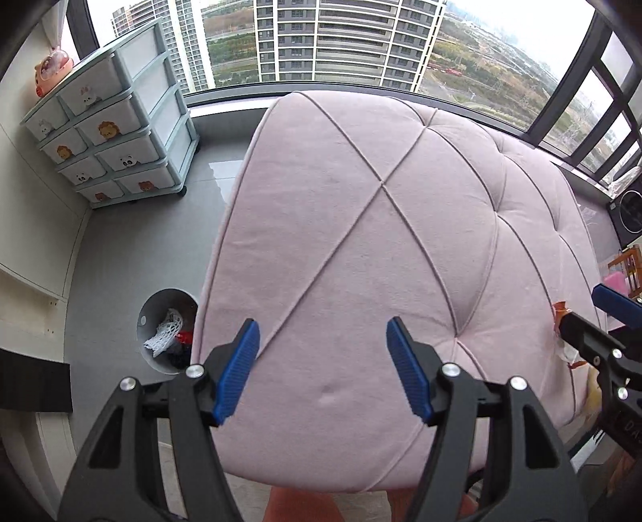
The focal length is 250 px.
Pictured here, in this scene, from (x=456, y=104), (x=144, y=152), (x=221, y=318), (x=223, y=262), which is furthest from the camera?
(x=456, y=104)

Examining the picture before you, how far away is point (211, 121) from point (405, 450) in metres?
1.354

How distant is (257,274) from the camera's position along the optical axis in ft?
0.678

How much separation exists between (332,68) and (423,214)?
143.0 cm

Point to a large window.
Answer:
[341,40]

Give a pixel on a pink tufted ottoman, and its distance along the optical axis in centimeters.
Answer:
[361,249], 21.8 centimeters

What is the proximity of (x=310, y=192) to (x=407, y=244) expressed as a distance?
0.350 ft

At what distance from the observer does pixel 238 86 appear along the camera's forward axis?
99.8 centimetres

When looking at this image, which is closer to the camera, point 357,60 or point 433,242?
point 433,242

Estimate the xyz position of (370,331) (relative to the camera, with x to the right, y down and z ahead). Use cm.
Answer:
(3.9, 5.7, 19.3)

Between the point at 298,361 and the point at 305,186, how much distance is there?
0.165m

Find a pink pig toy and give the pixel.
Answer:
(53, 68)

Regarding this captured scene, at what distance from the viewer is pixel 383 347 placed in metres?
0.189

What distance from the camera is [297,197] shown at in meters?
0.236

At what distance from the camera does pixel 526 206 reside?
0.863 ft

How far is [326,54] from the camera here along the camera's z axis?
104.6 cm

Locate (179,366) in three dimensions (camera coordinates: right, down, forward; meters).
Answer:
(-0.411, 0.302, 0.580)

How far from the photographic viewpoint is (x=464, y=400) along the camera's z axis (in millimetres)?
58

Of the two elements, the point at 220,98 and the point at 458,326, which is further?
the point at 220,98

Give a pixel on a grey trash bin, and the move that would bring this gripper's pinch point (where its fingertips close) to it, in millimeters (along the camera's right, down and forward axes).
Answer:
(157, 319), offset (-479, 131, 457)

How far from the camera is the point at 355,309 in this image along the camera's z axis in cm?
19.9
